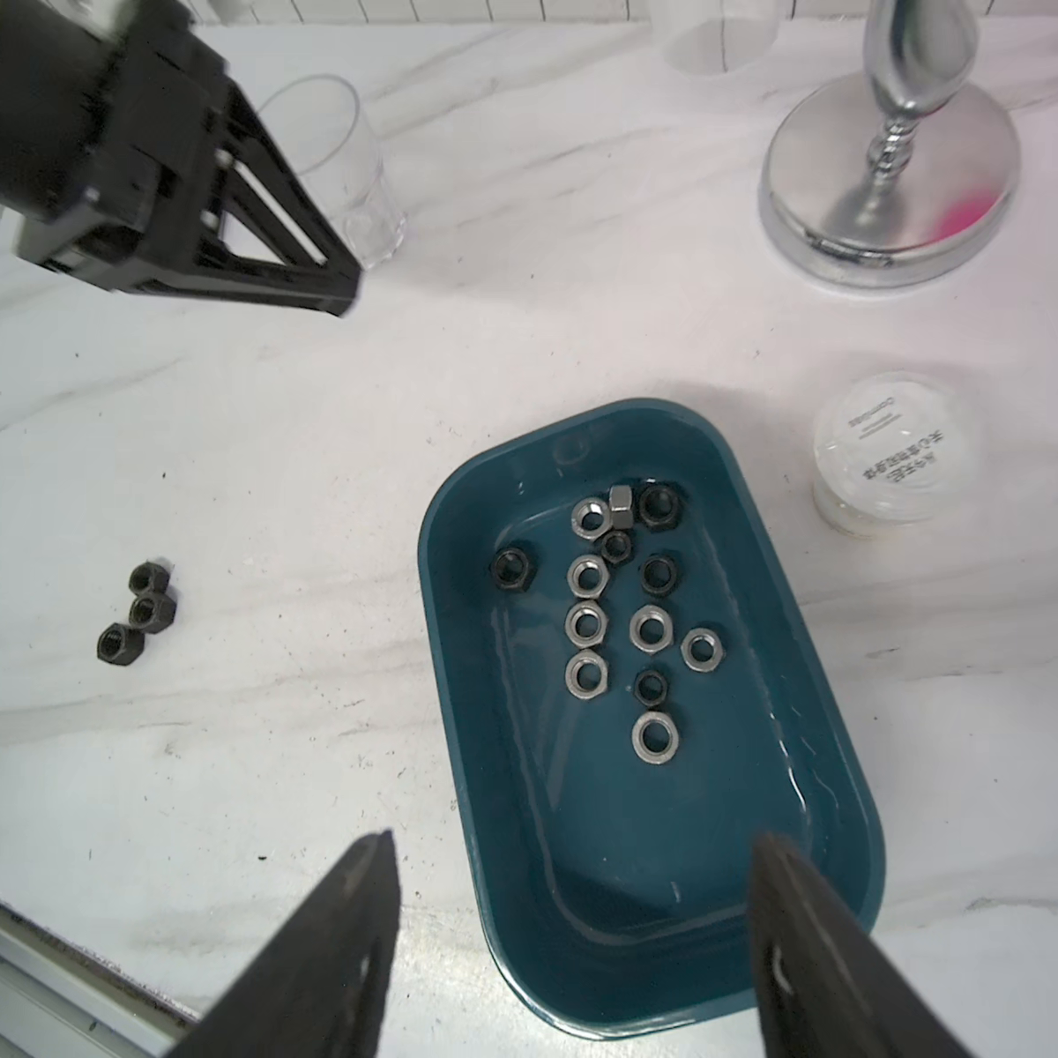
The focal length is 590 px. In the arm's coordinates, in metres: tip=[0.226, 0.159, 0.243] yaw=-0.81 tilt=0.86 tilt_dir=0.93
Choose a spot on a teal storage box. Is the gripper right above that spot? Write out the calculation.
Teal storage box: pixel (664, 869)
Spot straight below the gripper: (661, 810)
Offset right in the image ≈ 0.000 m
Offset up in the image ≈ -0.025 m
Image right, in the arm's axes = (cos(yaw), sin(yaw)) = (cos(-0.81), sin(-0.81)) = (0.689, -0.724)
Image up, in the arm's axes = (-sin(yaw), cos(yaw)) = (0.724, 0.689)
Move = offset right * image right + offset up * image up = 0.000 * (0.689, -0.724) + (-0.025) * (0.724, 0.689) = (-0.018, -0.017) m
Goal = tip + move = (0.226, 0.159) + (-0.018, -0.017) = (0.208, 0.142) m
Length of the move = sqrt((-0.018)^2 + (-0.017)^2) = 0.025 m
Lined up (within 0.02 m)? 0.025 >= 0.02, so no
